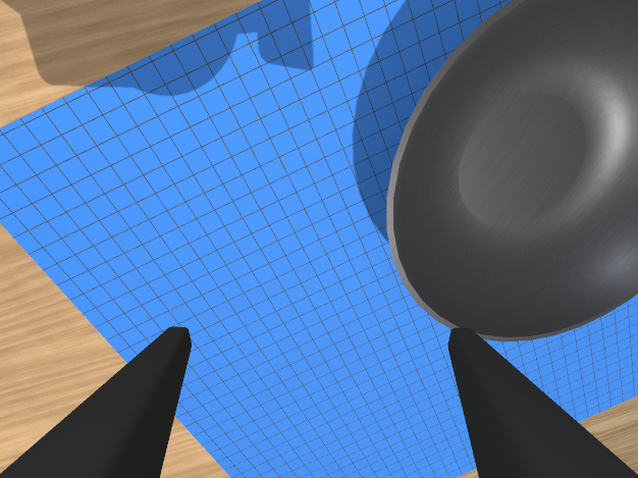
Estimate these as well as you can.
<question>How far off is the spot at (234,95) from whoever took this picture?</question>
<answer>7.7 inches</answer>
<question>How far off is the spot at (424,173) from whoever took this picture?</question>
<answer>8.6 inches</answer>
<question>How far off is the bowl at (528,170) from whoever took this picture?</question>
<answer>9.3 inches</answer>
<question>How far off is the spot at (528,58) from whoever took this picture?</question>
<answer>8.1 inches</answer>
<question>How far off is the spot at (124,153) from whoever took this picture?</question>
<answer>7.8 inches</answer>
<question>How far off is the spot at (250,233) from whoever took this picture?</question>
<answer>9.0 inches</answer>
